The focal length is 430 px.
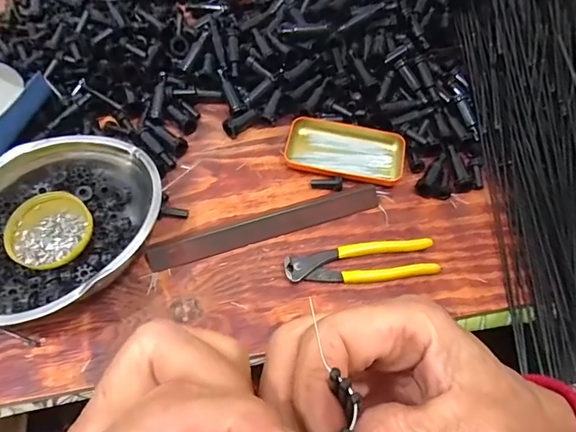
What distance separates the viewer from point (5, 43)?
581 millimetres

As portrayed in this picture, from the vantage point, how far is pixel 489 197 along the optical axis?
0.529 metres

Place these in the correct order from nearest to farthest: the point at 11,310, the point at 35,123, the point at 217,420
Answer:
the point at 217,420 < the point at 11,310 < the point at 35,123

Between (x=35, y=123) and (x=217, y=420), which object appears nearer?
(x=217, y=420)

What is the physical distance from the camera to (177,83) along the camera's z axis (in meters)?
0.593

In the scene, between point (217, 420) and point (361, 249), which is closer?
point (217, 420)

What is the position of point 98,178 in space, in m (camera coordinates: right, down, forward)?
(-0.222, -0.043, 0.508)

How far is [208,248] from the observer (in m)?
0.480

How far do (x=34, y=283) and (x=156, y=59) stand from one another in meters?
0.335

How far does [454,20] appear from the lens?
66.0 cm

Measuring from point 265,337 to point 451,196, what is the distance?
28.1 cm

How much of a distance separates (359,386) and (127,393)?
110 millimetres

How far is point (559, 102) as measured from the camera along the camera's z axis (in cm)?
57.1

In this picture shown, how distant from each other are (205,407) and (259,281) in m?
0.352

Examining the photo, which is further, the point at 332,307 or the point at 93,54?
the point at 93,54

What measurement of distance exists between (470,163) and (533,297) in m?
0.177

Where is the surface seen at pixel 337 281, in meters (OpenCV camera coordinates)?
(0.053, 0.070, 0.463)

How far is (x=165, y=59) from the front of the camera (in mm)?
608

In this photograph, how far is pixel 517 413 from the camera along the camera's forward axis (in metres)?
0.160

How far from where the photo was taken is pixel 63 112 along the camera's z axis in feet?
1.801

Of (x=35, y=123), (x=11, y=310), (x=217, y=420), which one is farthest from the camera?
(x=35, y=123)

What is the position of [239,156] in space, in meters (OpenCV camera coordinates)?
(-0.061, -0.076, 0.554)

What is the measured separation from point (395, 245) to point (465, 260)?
81 mm
